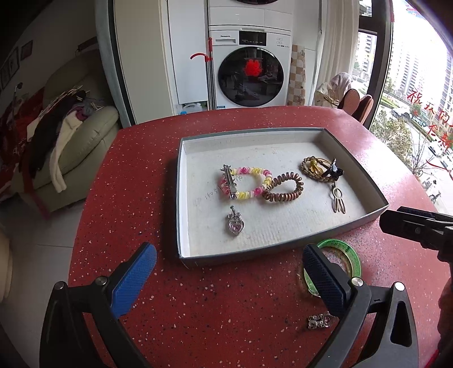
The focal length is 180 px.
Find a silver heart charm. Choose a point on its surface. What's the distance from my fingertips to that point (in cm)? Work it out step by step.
Where the fingertips would meet: pixel (228, 239), depth ≈ 13.1 cm
Silver heart charm: pixel (235, 222), depth ≈ 20.3 cm
Ahead = object depth − fingertip depth = 20.3 − 13.1 = 7.2 cm
Right of the fingertips ≈ 0.8 cm
Down from the fingertips ≈ 0.0 cm
Straight-line distance = √(ahead² + right² + down²) = √(7.2² + 0.8² + 0.0²) = 7.2 cm
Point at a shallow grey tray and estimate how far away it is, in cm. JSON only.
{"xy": [274, 226], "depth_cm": 20.4}
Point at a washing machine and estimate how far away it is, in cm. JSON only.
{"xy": [250, 59], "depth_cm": 94.6}
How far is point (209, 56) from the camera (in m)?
0.791
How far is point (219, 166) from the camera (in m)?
0.278
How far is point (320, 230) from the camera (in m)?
0.198
